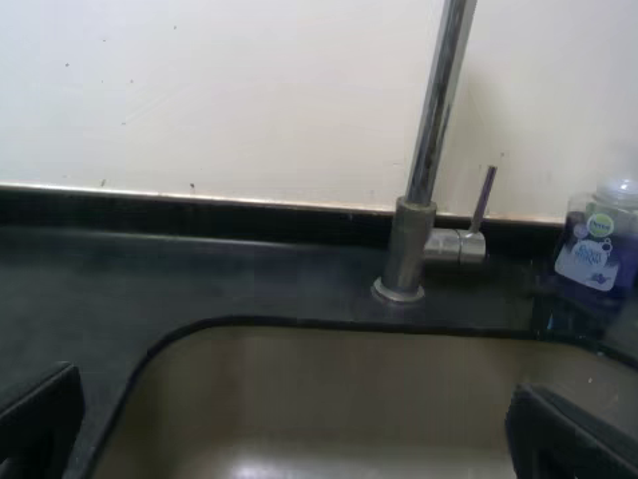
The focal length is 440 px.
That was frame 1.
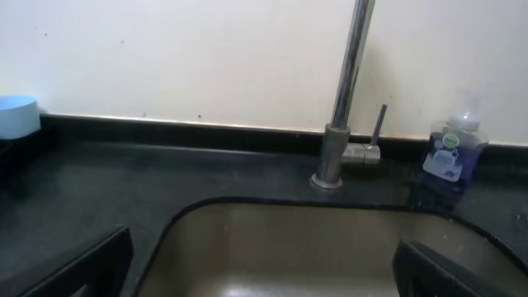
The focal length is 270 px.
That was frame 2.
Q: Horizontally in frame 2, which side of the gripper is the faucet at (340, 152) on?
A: right
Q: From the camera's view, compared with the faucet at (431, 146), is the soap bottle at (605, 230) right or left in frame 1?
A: right
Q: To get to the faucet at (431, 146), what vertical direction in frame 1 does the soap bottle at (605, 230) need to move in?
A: up
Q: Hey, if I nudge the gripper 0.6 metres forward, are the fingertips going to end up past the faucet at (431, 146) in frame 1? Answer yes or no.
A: yes
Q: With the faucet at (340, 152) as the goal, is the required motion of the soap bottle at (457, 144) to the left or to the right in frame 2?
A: left
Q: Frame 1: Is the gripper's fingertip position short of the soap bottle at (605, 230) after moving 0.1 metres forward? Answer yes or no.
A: yes
